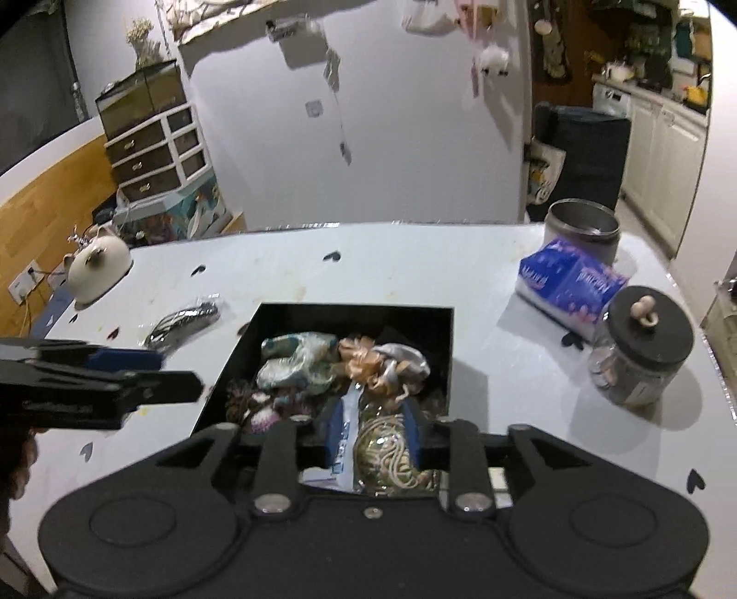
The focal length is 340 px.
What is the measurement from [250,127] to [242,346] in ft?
3.520

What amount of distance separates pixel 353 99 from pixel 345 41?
0.676 feet

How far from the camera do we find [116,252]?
1.933 feet

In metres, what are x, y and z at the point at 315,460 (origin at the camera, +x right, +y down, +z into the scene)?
(-0.017, 0.039, 0.089)

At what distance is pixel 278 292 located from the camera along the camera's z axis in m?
0.475

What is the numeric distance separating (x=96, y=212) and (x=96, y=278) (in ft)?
2.886

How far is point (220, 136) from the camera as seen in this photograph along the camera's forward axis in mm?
1070

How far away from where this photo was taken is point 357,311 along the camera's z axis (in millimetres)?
332

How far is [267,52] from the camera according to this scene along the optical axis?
826mm

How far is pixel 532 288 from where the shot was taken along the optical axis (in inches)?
14.37

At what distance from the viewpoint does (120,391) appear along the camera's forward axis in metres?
0.126

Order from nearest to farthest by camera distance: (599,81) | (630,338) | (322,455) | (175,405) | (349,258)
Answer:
(322,455), (630,338), (175,405), (349,258), (599,81)

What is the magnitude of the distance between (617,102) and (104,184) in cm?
317.8

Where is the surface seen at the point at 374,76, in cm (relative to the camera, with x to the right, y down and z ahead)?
(-0.5, -75.1, 86.4)

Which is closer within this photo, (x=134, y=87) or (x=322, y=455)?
(x=322, y=455)

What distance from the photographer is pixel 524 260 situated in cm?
36.6

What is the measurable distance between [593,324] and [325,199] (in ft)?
3.587

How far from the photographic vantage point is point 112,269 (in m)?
0.582

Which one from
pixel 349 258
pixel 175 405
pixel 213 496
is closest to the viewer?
pixel 213 496

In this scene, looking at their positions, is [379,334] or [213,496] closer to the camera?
[213,496]

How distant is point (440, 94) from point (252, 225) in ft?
2.970

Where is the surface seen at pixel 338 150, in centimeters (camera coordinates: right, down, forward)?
(-13.1, -58.1, 107.0)

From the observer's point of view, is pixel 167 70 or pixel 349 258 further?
pixel 167 70
